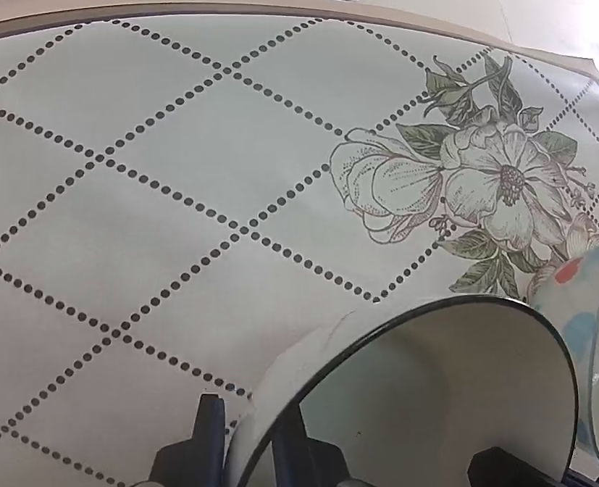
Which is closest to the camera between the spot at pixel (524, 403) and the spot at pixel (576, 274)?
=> the spot at pixel (524, 403)
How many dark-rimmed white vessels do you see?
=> I see one dark-rimmed white vessel.
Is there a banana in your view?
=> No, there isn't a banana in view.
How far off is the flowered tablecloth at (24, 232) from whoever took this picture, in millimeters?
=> 146 mm
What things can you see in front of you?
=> I can see a white dark-rimmed vessel, part of a pale item with coloured spots, a surface covering with flowers and dotted lines, and dark gripper fingers.
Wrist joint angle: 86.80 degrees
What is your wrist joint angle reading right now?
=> 86.80 degrees
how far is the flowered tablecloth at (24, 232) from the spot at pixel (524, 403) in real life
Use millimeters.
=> 193 mm
